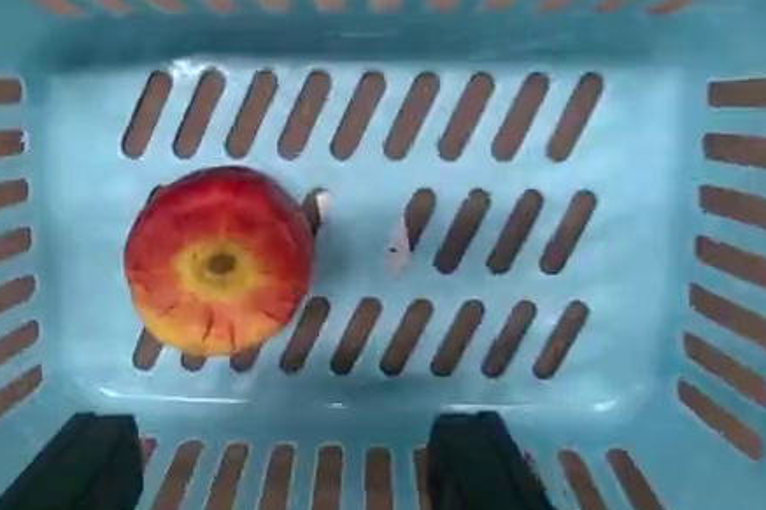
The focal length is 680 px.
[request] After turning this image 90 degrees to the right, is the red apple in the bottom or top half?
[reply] top
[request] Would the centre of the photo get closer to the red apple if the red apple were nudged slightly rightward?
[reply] yes
